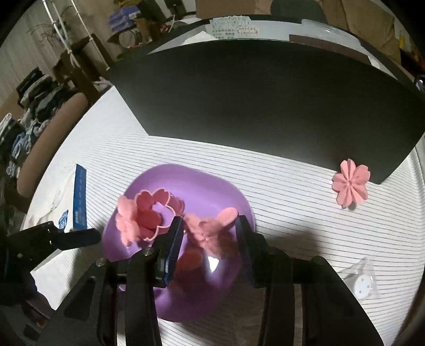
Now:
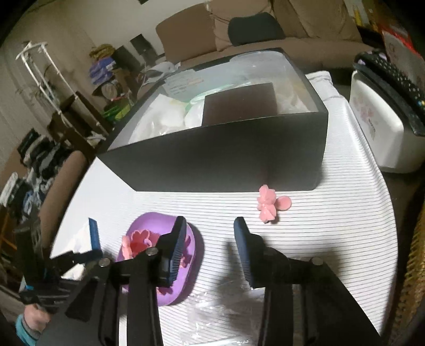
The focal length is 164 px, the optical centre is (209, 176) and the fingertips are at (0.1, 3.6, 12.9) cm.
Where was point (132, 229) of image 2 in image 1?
[137, 187]
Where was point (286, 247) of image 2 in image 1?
[361, 240]
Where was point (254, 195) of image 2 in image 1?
[326, 172]
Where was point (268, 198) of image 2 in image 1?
[358, 177]
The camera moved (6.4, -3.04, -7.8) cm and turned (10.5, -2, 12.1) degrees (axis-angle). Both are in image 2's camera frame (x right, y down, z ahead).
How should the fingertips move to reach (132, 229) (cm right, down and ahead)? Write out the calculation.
Match in image 1: (137, 187)
Lens distortion: too large to triangulate
Depth ~ 23.7 cm
Right of the camera ~ -12.5 cm
Down from the camera ~ 8.5 cm
From the fingertips = (right, down, depth) - fingertips = (-12.5, 8.5, 23.7) - (0.1, 3.6, 12.9) = (-12.6, 4.9, 10.8) cm
Would the fingertips close on that exact spot? no
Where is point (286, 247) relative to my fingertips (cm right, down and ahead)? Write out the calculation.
Match in image 1: (361, 240)
Lens distortion: too large to triangulate
Depth ~ 15.7 cm
Right of the camera ~ 8.7 cm
Down from the camera ~ 7.9 cm
From the fingertips = (right, down, depth) - fingertips = (8.7, 7.9, 15.7) - (0.1, 3.6, 12.9) = (8.6, 4.3, 2.8) cm
Would the fingertips close on that exact spot? no
